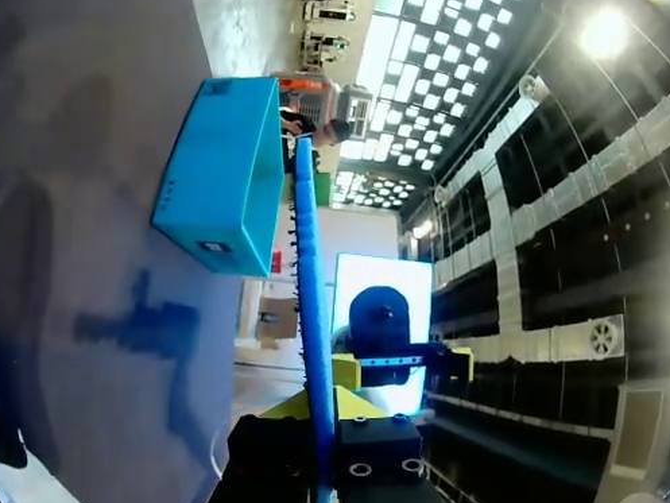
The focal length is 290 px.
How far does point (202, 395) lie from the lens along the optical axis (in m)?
0.574

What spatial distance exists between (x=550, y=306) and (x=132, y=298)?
5883 mm

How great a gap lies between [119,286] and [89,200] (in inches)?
4.62

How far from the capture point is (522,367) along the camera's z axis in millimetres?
4269

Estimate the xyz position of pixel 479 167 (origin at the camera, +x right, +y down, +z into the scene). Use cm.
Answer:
(376.2, -226.0, 658.5)

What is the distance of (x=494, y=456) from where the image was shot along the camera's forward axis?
3.894 metres

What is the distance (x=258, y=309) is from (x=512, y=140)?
6.769 meters

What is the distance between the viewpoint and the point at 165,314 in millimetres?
403

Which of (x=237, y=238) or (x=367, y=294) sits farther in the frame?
(x=237, y=238)

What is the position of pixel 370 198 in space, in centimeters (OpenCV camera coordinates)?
(105.0, -158.5, 843.1)

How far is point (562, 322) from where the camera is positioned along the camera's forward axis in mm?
3814

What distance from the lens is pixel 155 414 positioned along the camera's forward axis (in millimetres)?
336

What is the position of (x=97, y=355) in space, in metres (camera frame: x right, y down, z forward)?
(-0.263, 0.107, 0.218)

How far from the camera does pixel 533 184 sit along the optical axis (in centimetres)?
491.7

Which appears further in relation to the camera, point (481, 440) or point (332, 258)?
point (481, 440)

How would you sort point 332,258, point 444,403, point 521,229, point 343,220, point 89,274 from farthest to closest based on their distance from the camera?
point 444,403, point 521,229, point 343,220, point 332,258, point 89,274

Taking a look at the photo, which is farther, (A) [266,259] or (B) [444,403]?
(B) [444,403]

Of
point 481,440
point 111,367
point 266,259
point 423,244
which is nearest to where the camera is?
point 111,367

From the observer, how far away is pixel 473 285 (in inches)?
249.38

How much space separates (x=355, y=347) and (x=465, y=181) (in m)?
7.927

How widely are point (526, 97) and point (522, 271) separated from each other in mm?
4039

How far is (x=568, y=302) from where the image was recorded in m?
3.804

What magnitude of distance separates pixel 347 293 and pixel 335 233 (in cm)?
87.0
